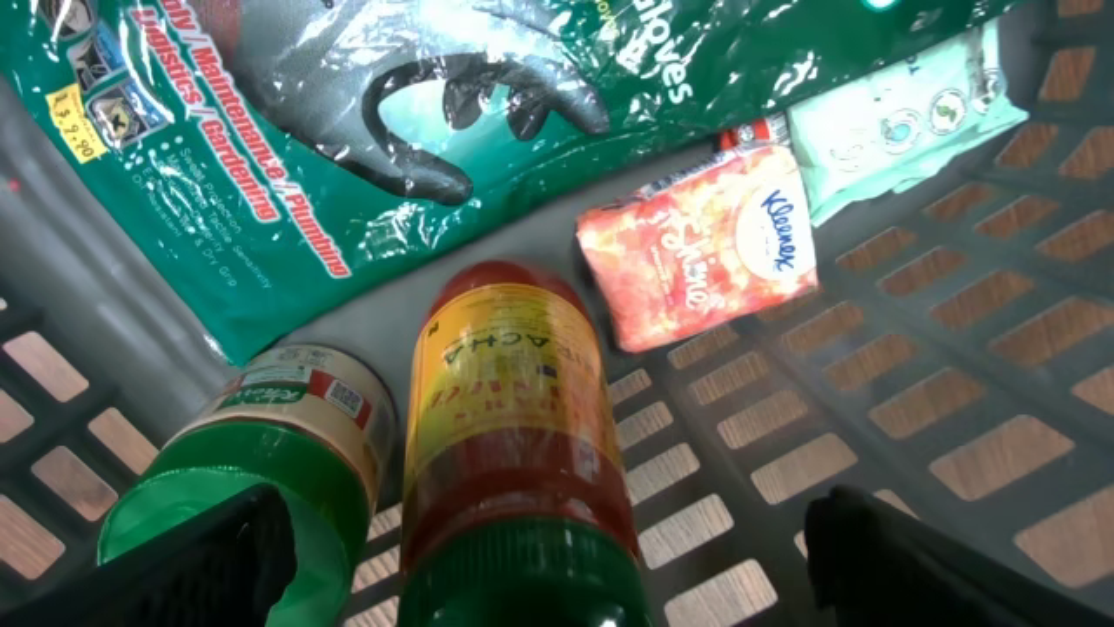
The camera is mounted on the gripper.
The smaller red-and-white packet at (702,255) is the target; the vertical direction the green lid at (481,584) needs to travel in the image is up.
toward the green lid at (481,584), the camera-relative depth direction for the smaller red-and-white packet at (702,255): closer
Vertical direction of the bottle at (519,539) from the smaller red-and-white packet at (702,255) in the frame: down
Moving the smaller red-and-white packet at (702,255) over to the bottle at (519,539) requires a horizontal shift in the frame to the left.
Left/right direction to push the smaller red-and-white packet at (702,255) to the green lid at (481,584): left.
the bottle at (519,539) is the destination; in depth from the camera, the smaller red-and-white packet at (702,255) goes closer
